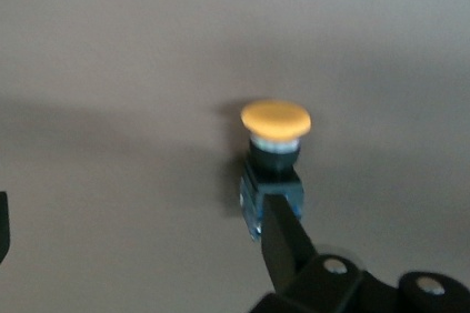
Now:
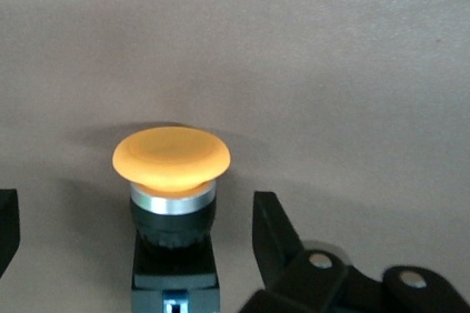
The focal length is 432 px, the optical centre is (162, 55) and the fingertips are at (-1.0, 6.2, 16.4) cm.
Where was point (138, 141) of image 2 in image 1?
[253, 108]
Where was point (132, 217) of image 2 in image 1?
[252, 153]
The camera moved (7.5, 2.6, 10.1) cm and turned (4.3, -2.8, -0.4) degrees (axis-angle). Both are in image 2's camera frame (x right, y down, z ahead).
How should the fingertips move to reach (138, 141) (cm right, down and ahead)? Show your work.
Match in image 1: (253, 108)
Lens distortion: small
With the camera's turn undone = (253, 108) rotated by (-4.3, 2.8, 0.4) degrees = (276, 143)
Shift in x = 276 - 138 = 138 px
Pixels from centre = 276 - 162 = 114 px
Depth = (focal length * move right - pixels from centre * move ahead) / shift = (432 * 7.5 - 114 * 10.1) / 138 = (3240 - 1151.4) / 138 = 2088.6 / 138 = 15.1 cm
Right of the camera = (x - centre x) * depth / focal length = (138 - 162) * 15.1 / 432 = -0.8 cm
Down from the camera = (y - centre y) * depth / focal length = (141 - 55) * 15.1 / 432 = 3.0 cm
Offset = (right, down, depth) - fingertips = (-0.8, 3.0, 15.1) - (-1.0, 6.2, 16.4) = (0.2, -3.2, -1.3) cm
Between the fingers? no
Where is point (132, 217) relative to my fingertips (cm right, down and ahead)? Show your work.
Match in image 1: (252, 153)
Lens distortion: small
With the camera's turn undone = (252, 153) rotated by (-4.3, 2.8, 0.4) degrees = (276, 190)
Shift in x = 276 - 132 = 144 px
Pixels from centre = 276 - 162 = 114 px
Depth = (focal length * move right - pixels from centre * move ahead) / shift = (432 * 7.5 - 114 * 10.1) / 144 = (3240 - 1151.4) / 144 = 2088.6 / 144 = 14.5 cm
Right of the camera = (x - centre x) * depth / focal length = (132 - 162) * 14.5 / 432 = -1.0 cm
Down from the camera = (y - centre y) * depth / focal length = (217 - 55) * 14.5 / 432 = 5.4 cm
Offset = (right, down, depth) - fingertips = (-1.0, 5.4, 14.5) - (-1.0, 6.2, 16.4) = (0.0, -0.8, -1.9) cm
Between the fingers? yes
